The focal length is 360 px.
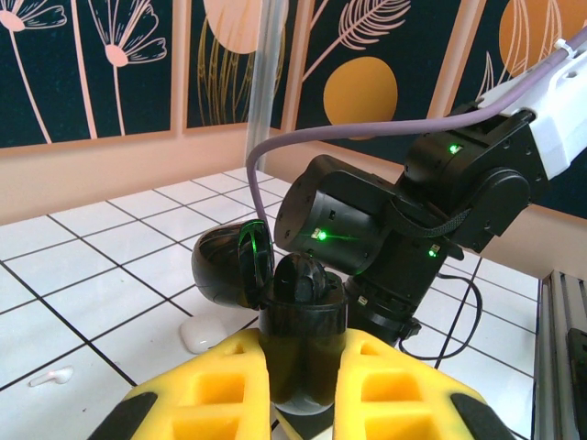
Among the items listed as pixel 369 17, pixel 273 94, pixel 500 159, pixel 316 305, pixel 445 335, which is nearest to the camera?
pixel 316 305

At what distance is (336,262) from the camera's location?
24.2 cm

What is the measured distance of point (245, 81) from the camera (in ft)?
2.896

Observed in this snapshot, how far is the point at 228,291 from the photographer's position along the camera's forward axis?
8.0 centimetres

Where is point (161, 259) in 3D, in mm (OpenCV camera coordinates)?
(-187, 54, 521)

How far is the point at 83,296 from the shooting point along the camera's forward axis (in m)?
0.427

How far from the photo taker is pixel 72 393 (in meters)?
0.315

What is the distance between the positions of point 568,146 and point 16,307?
52.5cm

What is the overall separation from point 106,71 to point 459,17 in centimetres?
63.4

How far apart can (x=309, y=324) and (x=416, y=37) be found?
2.579ft

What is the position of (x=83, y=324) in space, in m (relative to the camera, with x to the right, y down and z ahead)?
(-0.226, 0.110, 0.389)

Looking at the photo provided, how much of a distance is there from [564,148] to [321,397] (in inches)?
9.26

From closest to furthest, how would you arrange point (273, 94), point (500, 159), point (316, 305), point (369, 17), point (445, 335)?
point (316, 305)
point (500, 159)
point (445, 335)
point (369, 17)
point (273, 94)

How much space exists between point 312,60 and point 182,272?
1.963 ft

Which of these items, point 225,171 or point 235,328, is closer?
point 235,328

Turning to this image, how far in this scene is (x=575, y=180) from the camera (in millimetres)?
638

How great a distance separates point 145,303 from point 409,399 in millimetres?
420

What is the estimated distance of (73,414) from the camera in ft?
0.980

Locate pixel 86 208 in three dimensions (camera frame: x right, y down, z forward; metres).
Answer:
(-0.352, -0.023, 0.619)

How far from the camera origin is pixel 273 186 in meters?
0.865

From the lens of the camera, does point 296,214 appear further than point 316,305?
Yes

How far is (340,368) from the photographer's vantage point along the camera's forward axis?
0.231 ft

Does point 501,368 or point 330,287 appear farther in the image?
point 501,368
